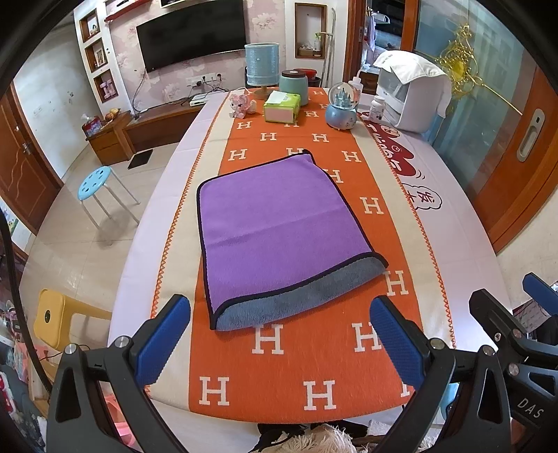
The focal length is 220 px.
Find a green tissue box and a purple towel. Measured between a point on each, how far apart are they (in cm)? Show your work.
Green tissue box: at (282, 106), depth ≈ 57.7 cm
Purple towel: at (275, 230), depth ≈ 38.8 cm
Offset in the image plane ≈ 39.1 cm
Depth offset = 57.7 − 38.8 = 18.9 cm
Straight-line distance = √(offset in the image plane² + depth offset²) = √(39.1² + 18.9²) = 43.4 cm
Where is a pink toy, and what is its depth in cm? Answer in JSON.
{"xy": [241, 104], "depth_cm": 62.2}
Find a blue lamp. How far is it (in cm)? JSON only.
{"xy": [262, 68], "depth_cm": 64.1}
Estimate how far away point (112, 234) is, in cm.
134.5
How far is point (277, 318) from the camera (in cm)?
29.6
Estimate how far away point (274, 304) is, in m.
0.303
